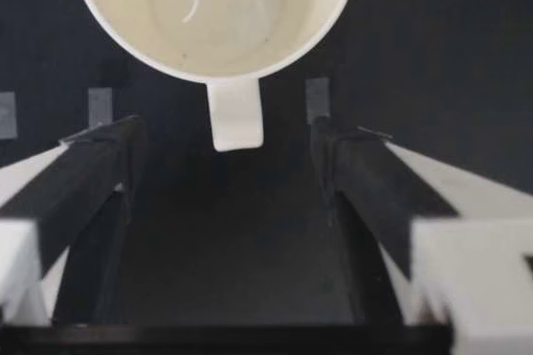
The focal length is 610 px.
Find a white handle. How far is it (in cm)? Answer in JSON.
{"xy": [236, 113], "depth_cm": 17.8}
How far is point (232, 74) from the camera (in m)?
0.174
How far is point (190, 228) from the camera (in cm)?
25.3
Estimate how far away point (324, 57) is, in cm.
25.2
